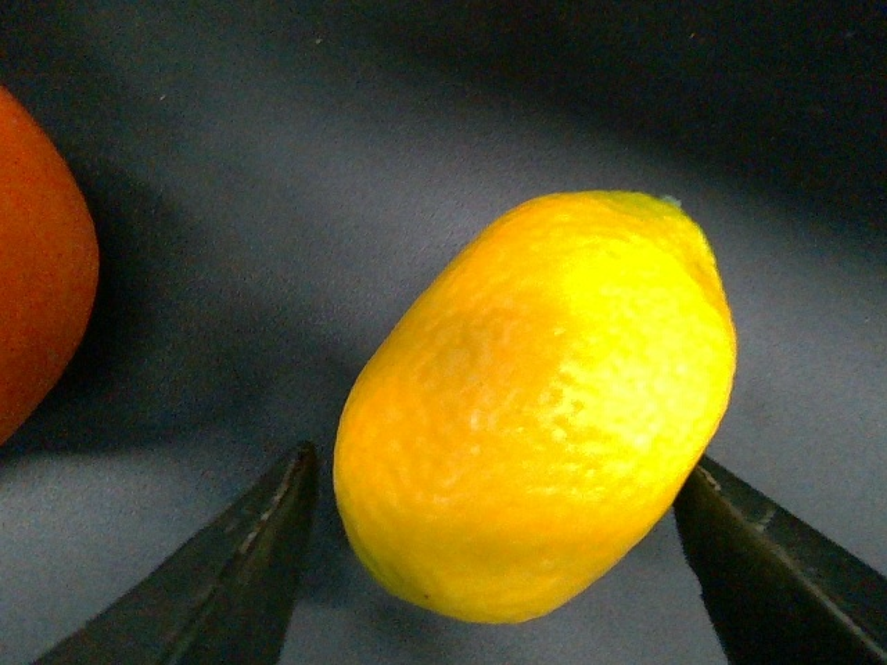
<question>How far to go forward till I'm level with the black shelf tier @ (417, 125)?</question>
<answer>6.2 cm.</answer>
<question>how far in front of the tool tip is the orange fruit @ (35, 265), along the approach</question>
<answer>0.7 cm.</answer>
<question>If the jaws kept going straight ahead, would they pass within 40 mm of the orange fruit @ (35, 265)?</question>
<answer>Nope.</answer>
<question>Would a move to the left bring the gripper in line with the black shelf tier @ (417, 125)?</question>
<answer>Yep.</answer>
